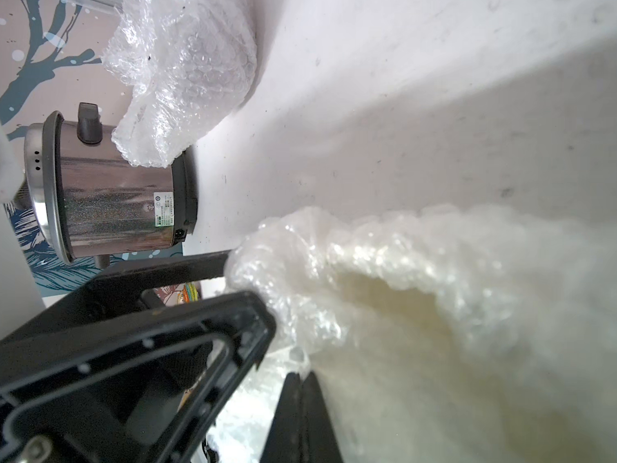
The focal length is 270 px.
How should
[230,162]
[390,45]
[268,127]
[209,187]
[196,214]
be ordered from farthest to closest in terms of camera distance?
[196,214]
[209,187]
[230,162]
[268,127]
[390,45]

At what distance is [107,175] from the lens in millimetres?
367

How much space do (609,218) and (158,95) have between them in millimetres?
257

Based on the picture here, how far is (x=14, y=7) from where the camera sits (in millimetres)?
465

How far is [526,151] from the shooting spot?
0.092 m

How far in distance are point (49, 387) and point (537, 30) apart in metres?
0.167

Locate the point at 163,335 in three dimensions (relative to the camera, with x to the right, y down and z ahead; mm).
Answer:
(-43, 29, 80)

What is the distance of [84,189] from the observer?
13.77 inches

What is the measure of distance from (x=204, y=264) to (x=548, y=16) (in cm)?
14.7

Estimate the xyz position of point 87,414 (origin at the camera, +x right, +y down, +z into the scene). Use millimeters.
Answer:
(-64, 49, 77)

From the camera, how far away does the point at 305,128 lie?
7.40 inches

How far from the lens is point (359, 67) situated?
14.3 centimetres

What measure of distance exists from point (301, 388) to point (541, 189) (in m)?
0.095

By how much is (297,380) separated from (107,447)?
0.189ft

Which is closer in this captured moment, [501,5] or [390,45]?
[501,5]

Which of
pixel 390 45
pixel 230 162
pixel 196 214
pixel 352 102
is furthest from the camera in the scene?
pixel 196 214

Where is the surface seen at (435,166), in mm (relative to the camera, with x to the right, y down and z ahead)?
(52, -25, 116)

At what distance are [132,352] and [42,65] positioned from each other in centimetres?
68.0

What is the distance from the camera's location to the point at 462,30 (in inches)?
4.07

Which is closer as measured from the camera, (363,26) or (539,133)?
(539,133)

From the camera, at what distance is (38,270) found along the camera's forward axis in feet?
1.604

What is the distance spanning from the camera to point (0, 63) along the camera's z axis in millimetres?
457
